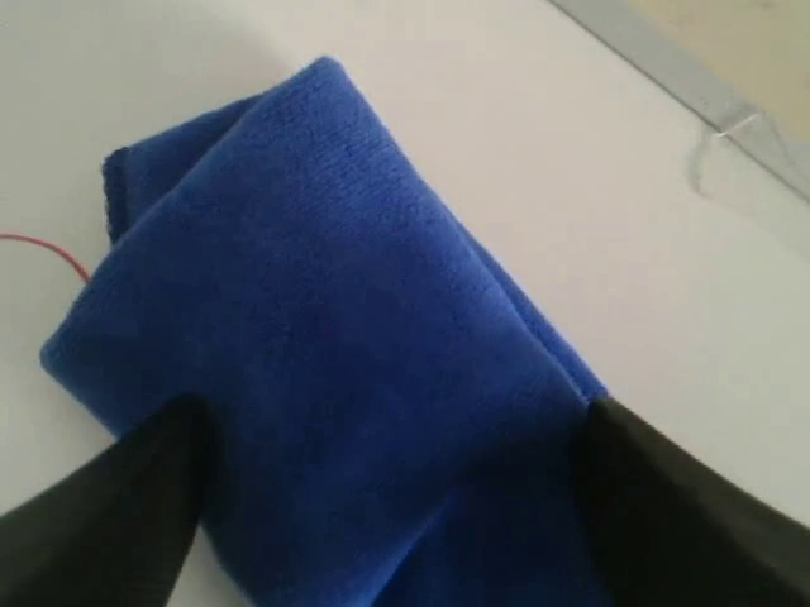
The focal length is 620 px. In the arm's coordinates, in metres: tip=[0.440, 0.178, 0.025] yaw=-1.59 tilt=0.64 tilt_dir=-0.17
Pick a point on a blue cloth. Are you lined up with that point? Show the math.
Blue cloth: pixel (287, 278)
Going straight down, the gripper lands at: (400, 442)
Offset right in the picture: about -0.023 m
Offset up in the picture: about 0.027 m
Picture right, in the arm's axes = (cos(yaw), sin(yaw)) = (cos(-1.59), sin(-1.59)) = (-0.019, -1.000)
Picture up, in the arm's axes = (-sin(yaw), cos(yaw)) = (1.000, -0.019)
Move = offset right * picture right + offset up * picture up = -0.023 * (-0.019, -1.000) + 0.027 * (1.000, -0.019) = (0.027, 0.022) m
New position = tip + move = (0.440, 0.178) + (0.027, 0.022) = (0.467, 0.200) m
Length of the move = sqrt(0.027^2 + 0.022^2) = 0.035 m
Lined up (within 0.02 m)? 0.035 >= 0.02, so no
